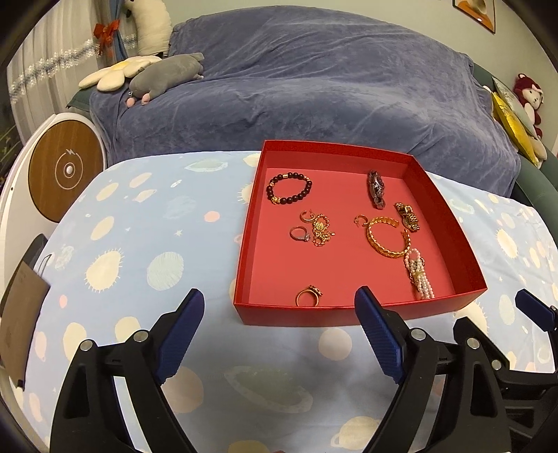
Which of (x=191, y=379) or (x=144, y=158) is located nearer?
(x=191, y=379)

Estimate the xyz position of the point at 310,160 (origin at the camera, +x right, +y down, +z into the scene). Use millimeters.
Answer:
(45, -112, 310)

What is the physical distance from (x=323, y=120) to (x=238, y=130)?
1.008ft

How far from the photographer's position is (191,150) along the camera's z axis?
0.777m

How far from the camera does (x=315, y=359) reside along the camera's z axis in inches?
6.20

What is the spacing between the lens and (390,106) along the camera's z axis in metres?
0.634

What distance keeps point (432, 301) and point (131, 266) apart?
310 millimetres

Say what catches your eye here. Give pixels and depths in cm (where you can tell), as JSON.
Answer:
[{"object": "shallow red box", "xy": [349, 315], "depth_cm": 15.1}, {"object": "pearl strand", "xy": [420, 275]}, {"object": "blue-grey throw", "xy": [314, 77], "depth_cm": 80.9}, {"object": "gold bangle", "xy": [387, 237]}, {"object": "cloth-covered table", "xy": [140, 223], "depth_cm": 25.5}, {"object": "gold ring", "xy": [309, 296]}]

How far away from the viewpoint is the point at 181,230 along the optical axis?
24.6 cm

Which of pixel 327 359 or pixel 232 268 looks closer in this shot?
pixel 327 359

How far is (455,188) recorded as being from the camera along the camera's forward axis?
30.7cm

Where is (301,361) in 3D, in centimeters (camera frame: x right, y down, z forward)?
(1.8, 10.5, 15.7)

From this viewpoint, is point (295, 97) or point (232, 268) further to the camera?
point (295, 97)

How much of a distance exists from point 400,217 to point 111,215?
43.5 cm

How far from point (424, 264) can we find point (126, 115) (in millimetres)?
1172

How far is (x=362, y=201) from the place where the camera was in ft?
0.922

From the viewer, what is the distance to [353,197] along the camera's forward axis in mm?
287

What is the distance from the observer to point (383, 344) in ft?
0.233
